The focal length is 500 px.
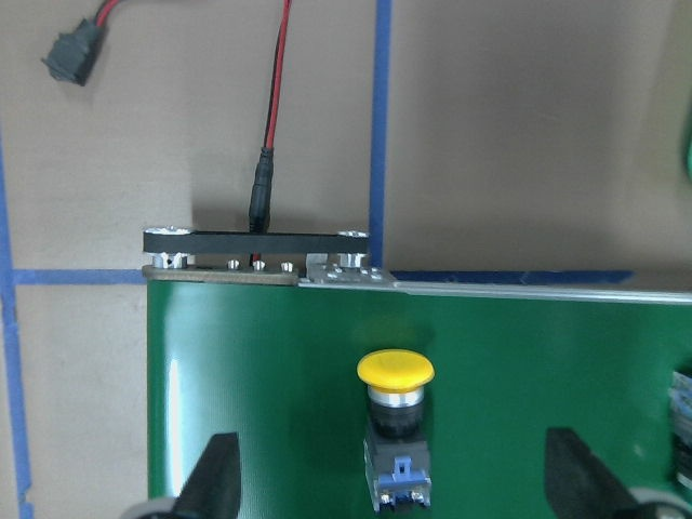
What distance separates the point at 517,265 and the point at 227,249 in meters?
0.198

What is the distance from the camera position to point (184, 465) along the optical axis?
26.9 cm

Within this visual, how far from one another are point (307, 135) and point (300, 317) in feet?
0.409

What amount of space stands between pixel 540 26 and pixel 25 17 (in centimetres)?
31.7

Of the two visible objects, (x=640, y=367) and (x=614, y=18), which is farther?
(x=614, y=18)

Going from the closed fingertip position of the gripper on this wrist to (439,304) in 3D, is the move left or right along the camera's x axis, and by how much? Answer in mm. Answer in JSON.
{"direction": "right", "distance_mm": 36}

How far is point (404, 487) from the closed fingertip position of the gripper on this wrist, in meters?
0.115

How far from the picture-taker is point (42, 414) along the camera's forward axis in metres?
0.335

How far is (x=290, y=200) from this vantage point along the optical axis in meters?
0.327

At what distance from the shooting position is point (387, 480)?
10.05 inches

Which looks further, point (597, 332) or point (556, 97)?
point (556, 97)

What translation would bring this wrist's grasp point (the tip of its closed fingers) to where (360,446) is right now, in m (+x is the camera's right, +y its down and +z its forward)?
(-0.006, 0.043, 0.113)

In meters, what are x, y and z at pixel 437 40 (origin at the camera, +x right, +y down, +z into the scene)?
(0.056, -0.141, 0.319)

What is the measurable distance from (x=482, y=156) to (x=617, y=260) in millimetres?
124

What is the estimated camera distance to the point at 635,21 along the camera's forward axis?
32.8 centimetres

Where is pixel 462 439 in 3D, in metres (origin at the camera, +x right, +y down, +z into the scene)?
(0.063, 0.098, 0.277)

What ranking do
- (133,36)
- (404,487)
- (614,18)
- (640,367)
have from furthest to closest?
(614,18), (133,36), (640,367), (404,487)

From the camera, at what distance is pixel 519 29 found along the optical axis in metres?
0.322

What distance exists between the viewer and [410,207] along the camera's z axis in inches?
13.19

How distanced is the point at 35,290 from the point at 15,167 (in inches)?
3.08

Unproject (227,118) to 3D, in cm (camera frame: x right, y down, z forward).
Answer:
(-7.6, -9.0, 31.6)

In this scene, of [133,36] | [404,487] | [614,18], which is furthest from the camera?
[614,18]

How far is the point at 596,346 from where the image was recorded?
0.275 m

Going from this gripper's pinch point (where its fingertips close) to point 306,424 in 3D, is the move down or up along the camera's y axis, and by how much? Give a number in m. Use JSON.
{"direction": "down", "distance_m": 0.030}

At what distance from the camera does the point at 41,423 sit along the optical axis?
0.336m

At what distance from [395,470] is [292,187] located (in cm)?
18.0

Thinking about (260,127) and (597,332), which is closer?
(597,332)
